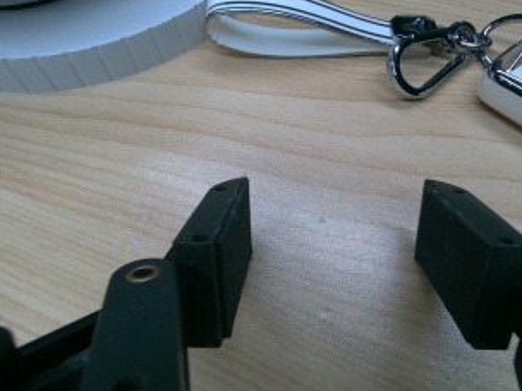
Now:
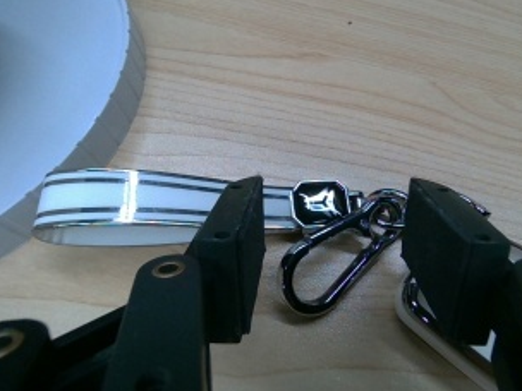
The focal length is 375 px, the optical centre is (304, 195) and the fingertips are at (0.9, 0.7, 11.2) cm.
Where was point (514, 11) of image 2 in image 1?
out of view
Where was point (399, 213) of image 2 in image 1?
[475, 35]
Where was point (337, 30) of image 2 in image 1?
out of view
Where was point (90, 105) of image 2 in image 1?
out of view
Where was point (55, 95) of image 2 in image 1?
out of view
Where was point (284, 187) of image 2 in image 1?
[384, 20]
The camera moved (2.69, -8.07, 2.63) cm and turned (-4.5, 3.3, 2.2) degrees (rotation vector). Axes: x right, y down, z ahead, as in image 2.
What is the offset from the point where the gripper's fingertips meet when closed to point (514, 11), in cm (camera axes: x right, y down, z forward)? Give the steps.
In image 1: out of view, so can't triangulate
Depth ≈ 17.1 cm
Right of the camera ≈ 9.7 cm
Down from the camera ≈ -8.5 cm
From the fingertips = (right, down, depth) - fingertips = (9.7, -8.5, 17.1) - (0.9, 0.7, 11.2) = (8.8, -9.2, 5.9) cm
Between the fingers? no
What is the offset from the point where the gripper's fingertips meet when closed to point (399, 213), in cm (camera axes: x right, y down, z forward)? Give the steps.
In image 1: (475, 35)
Lens distortion: small
Corrected for the turn = (475, 35) rotated by (4.5, -3.3, -2.2) degrees = (449, -3)
Shift in y = -3 - 213 = -216 px
Pixels from centre = -3 - 195 = -198 px
Depth = (focal length * move down - pixels from centre * move ahead) / shift = (375 * (-8.07) - (-198) * 2.63) / (-216) = (-3026.25 - (-520.74)) / (-216) = -2505.51 / (-216) = 11.6 cm
Right of the camera = (x - centre x) * depth / focal length = (399 - 304) * 11.6 / 375 = 2.9 cm
Down from the camera = (y - centre y) * depth / focal length = (213 - 195) * 11.6 / 375 = 0.6 cm
From the fingertips = (right, down, depth) - fingertips = (2.9, 0.6, 11.6) - (0.9, 0.7, 11.2) = (2.0, -0.1, 0.4) cm
Between the fingers? maybe
